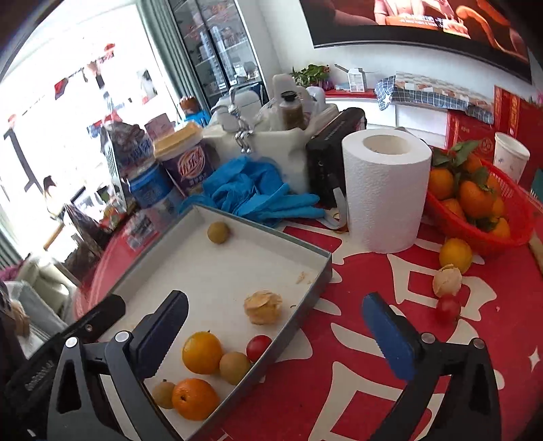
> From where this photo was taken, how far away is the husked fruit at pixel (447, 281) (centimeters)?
Around 12.4 cm.
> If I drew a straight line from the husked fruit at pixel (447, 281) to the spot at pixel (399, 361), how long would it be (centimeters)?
The distance is about 11.2 cm.
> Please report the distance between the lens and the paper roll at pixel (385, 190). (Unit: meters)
I'd estimate 0.140 m.
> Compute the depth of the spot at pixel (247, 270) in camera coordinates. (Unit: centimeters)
Around 21.4 cm.
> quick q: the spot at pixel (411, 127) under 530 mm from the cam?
no
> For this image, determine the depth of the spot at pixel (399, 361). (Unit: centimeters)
6.0 cm.
